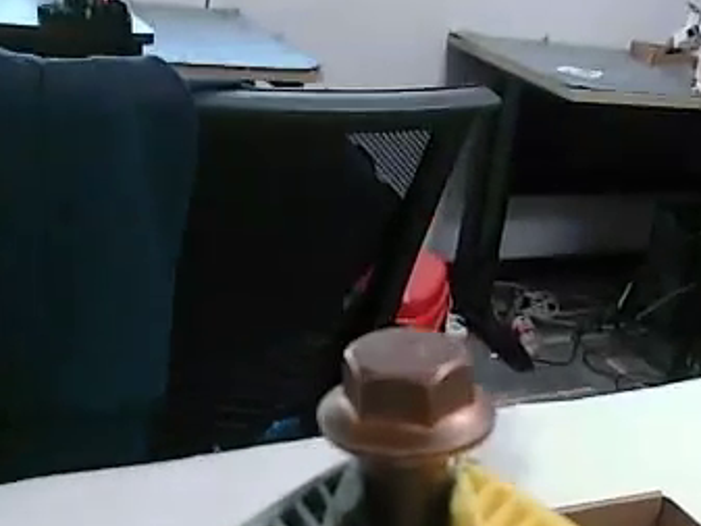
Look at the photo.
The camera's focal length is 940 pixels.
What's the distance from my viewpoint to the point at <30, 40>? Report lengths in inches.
44.2 in.
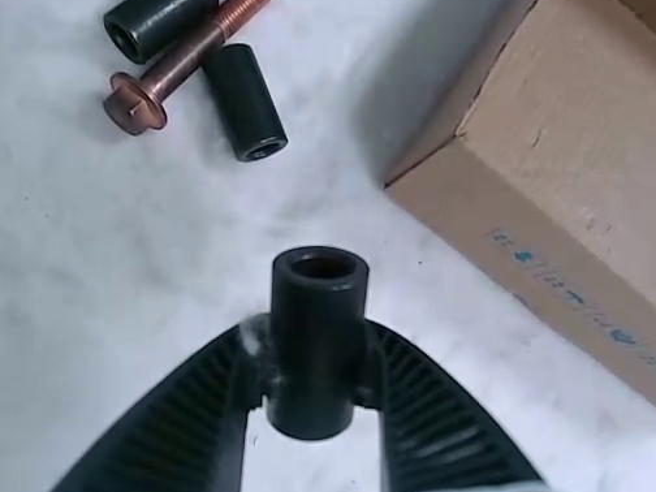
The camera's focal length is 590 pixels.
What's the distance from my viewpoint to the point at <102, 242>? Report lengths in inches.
6.9 in.
